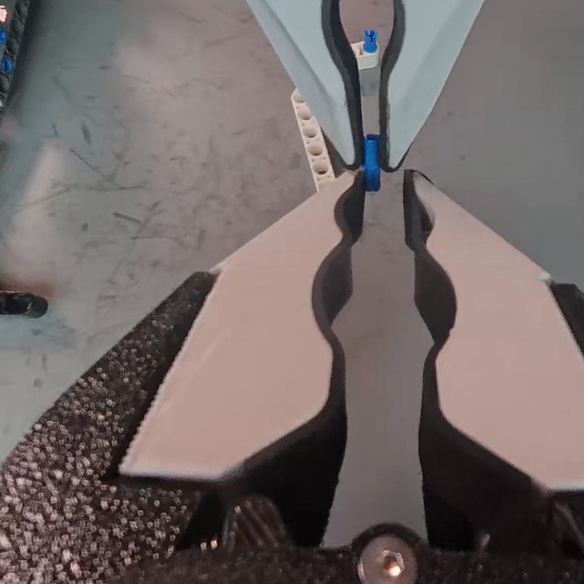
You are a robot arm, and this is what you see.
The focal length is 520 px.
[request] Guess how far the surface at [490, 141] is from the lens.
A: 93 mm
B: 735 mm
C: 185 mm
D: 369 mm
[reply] C: 185 mm
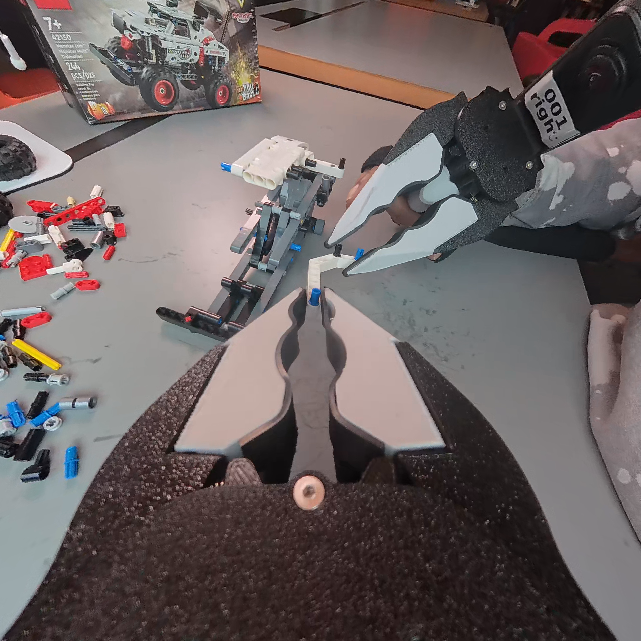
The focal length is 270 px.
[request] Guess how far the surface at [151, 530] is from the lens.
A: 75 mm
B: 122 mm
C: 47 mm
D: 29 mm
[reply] C: 47 mm
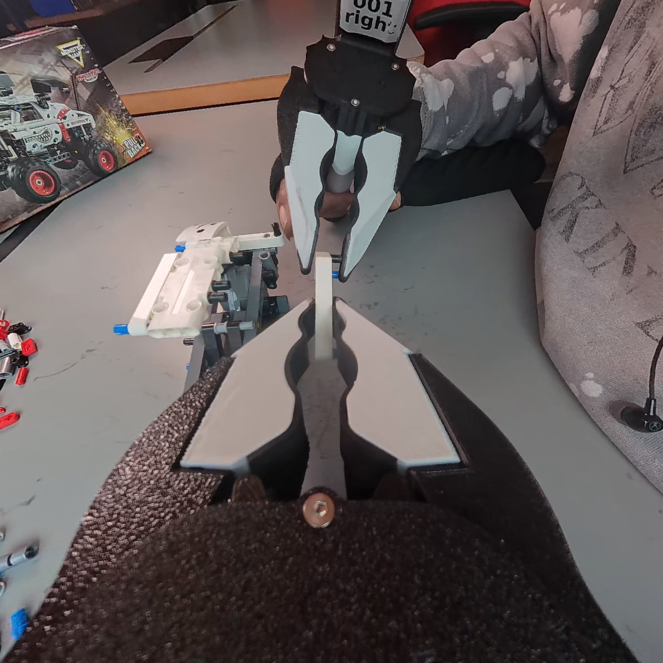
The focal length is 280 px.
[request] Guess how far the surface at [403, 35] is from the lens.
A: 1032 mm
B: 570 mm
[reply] B: 570 mm
